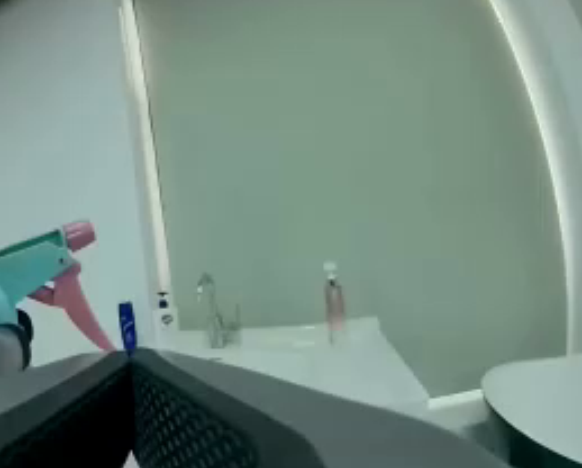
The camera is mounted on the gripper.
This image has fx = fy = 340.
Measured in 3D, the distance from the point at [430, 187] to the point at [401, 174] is 0.12m.
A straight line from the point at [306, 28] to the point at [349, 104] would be 0.37m long.
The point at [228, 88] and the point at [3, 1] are 1.62m apart.
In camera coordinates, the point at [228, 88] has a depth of 1.36m.
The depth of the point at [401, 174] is 1.34m.
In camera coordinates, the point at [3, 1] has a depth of 1.24m.
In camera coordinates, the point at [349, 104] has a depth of 1.34m.
